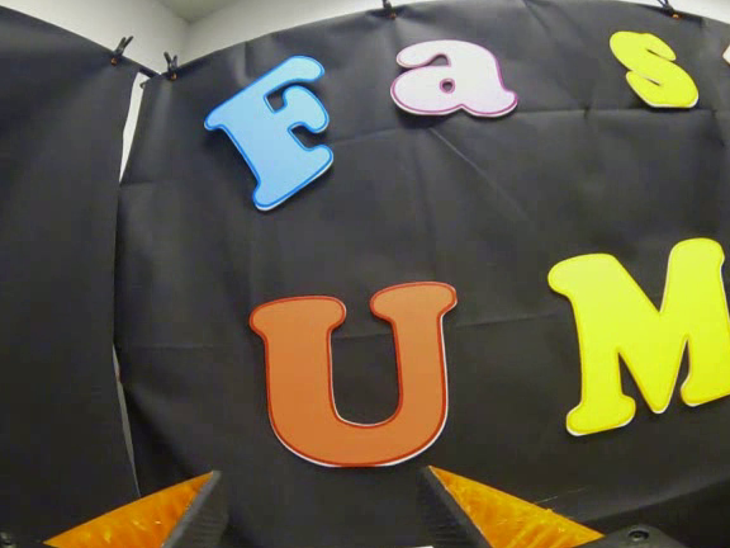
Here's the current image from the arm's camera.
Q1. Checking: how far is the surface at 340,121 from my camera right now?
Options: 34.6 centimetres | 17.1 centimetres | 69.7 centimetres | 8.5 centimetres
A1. 69.7 centimetres

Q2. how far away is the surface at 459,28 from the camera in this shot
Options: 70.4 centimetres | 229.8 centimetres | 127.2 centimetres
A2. 70.4 centimetres

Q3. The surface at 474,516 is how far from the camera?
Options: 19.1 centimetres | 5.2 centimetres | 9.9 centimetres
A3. 9.9 centimetres

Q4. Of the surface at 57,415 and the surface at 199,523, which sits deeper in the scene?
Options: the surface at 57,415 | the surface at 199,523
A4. the surface at 57,415

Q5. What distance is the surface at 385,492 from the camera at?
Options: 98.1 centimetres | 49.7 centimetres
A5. 49.7 centimetres

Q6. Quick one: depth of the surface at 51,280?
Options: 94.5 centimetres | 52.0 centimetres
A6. 52.0 centimetres

